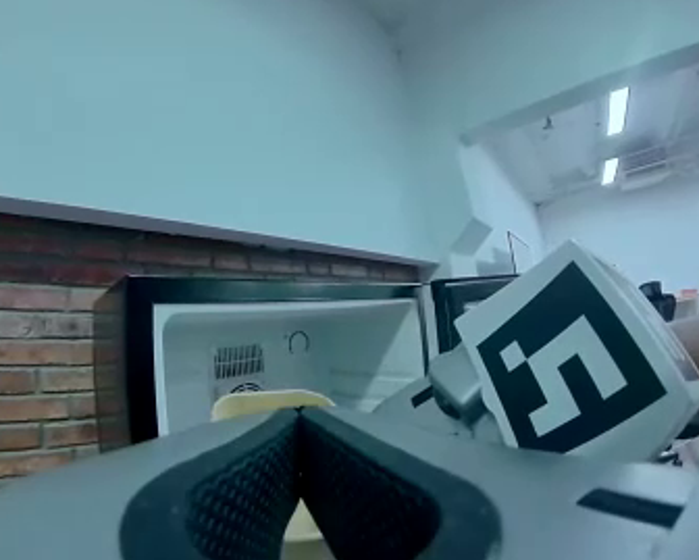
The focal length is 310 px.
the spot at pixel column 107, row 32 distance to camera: 501 mm
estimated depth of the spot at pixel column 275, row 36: 989 mm
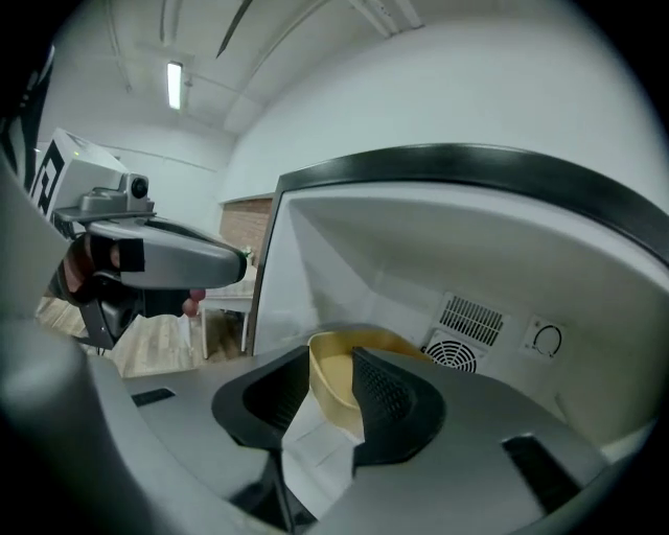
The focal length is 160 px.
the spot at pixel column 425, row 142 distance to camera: 416 mm
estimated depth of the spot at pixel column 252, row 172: 1489 mm
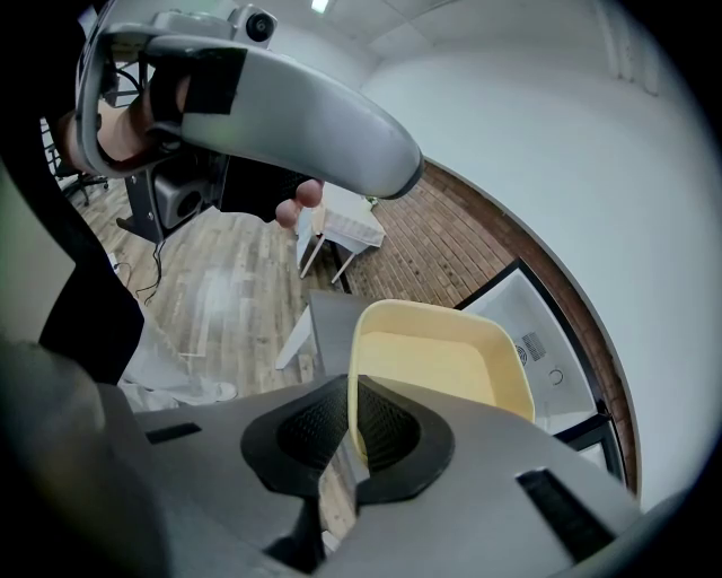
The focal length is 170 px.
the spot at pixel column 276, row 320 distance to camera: 1196 mm
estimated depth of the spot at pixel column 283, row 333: 1164 mm
